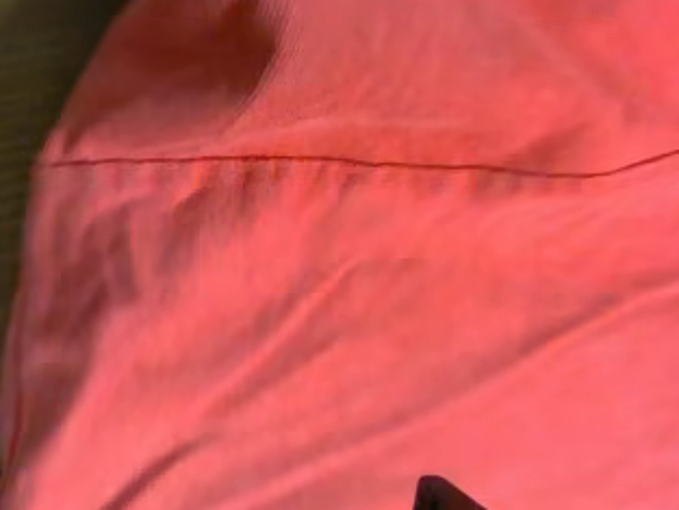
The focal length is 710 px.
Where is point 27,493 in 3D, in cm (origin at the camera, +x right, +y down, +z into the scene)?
(-6.6, 5.1, 13.9)

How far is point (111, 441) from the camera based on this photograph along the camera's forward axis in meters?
0.145

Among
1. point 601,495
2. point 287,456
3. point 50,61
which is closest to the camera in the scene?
point 50,61

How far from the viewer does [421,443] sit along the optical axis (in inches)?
6.77

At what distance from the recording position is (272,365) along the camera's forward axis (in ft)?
0.520

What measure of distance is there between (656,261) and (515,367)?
0.047 meters

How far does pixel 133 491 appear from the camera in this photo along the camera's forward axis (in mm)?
147

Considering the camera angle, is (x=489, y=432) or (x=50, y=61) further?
(x=489, y=432)

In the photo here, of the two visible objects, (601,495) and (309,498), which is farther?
(601,495)

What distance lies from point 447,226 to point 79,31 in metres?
0.094

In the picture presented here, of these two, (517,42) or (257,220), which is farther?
(517,42)

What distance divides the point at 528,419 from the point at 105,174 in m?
0.117

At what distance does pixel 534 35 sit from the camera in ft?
0.588

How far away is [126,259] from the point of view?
0.479 ft

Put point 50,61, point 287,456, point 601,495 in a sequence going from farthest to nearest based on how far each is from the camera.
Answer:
point 601,495
point 287,456
point 50,61

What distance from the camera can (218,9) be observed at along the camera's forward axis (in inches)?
5.92

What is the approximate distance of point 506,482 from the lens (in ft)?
0.592

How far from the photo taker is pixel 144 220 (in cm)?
14.7

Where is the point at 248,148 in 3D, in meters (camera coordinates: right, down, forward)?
(-0.020, -0.023, 0.154)

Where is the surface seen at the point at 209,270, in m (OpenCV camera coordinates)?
(-0.029, 0.003, 0.153)

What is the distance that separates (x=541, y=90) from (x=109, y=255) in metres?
0.109

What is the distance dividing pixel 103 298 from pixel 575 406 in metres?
0.119

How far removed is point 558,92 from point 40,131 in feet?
0.399
